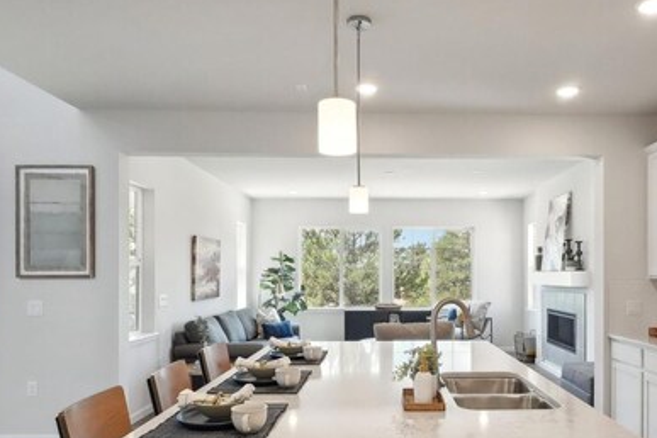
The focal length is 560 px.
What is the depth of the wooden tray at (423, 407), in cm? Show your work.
Endpoints: (401, 402), (445, 404)
Physical size ≈ 14.8 cm
Apparent size = √((445 − 401)² + (404 − 402)²) = 44 px
Distance = focal length × physical size / apparent size = 560 × 14.8 / 44 = 188.4 cm
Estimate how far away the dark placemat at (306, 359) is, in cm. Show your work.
Endpoints: (291, 361), (327, 351)
Physical size ≈ 20.2 cm
Apparent size = √((327 − 291)² + (361 − 351)²) = 37 px
Distance = focal length × physical size / apparent size = 560 × 20.2 / 37 = 305.7 cm
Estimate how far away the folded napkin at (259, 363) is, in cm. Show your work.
Endpoints: (234, 364), (290, 362)
Physical size ≈ 23.5 cm
Apparent size = √((290 − 234)² + (364 − 362)²) = 56 px
Distance = focal length × physical size / apparent size = 560 × 23.5 / 56 = 235.0 cm
